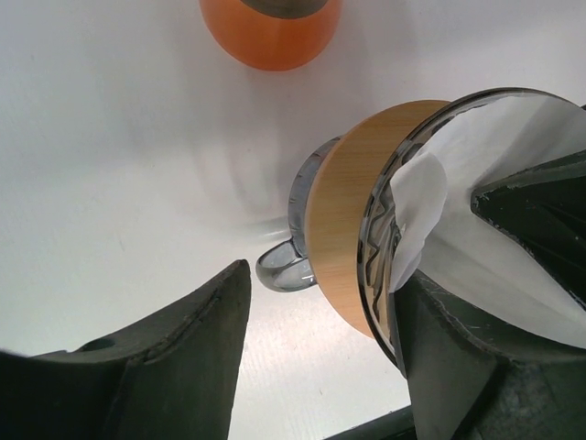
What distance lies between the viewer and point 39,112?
0.253 metres

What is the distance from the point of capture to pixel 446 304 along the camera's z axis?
95 millimetres

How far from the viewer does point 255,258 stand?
284 millimetres

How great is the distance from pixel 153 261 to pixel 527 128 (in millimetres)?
235

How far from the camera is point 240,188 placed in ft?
0.906

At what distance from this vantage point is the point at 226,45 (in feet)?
0.834

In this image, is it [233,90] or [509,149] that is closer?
[509,149]

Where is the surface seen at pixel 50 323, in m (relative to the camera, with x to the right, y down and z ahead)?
(-0.158, 0.068, 0.270)

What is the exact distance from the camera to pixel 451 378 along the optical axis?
3.05 inches

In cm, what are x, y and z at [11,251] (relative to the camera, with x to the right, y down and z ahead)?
(-17.7, 2.0, 26.1)

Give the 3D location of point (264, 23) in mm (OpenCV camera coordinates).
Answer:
(-15, -107, 216)

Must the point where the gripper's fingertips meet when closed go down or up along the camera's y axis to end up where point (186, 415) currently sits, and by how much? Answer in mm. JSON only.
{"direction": "down", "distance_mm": 22}

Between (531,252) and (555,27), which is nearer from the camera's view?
(531,252)

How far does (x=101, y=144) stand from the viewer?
10.25 inches

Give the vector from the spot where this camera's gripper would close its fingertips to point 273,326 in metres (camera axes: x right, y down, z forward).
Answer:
(-0.025, 0.060, 0.143)

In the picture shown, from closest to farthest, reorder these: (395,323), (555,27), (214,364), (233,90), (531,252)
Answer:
(214,364) < (395,323) < (531,252) < (233,90) < (555,27)

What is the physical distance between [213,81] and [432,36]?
0.162 metres

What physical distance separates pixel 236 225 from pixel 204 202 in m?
0.027

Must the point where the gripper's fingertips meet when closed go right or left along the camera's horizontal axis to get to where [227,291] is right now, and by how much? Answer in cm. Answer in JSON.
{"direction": "left", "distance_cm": 2.9}

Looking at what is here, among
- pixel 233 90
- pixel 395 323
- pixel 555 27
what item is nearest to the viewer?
pixel 395 323

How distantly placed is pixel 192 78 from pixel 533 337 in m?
0.249

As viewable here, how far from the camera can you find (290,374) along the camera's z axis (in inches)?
11.74

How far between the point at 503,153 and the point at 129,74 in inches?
8.91

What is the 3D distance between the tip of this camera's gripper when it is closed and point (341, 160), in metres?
0.053

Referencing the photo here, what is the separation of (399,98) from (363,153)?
0.431 ft

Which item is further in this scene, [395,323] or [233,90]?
[233,90]

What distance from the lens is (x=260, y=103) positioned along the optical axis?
271 mm
